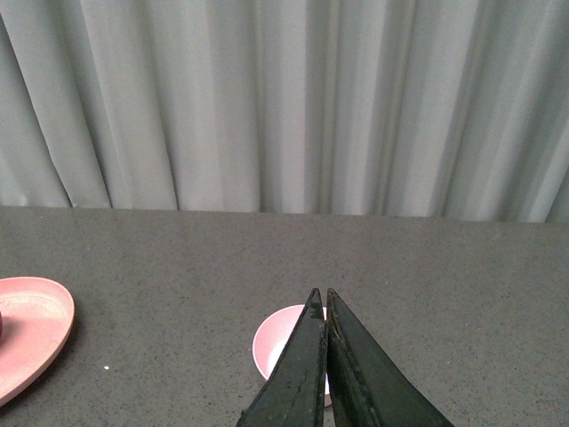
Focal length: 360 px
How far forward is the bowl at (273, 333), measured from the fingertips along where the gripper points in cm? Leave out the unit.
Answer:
22.3
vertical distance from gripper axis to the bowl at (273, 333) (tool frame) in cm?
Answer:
down: 26.3
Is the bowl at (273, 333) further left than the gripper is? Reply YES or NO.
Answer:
YES
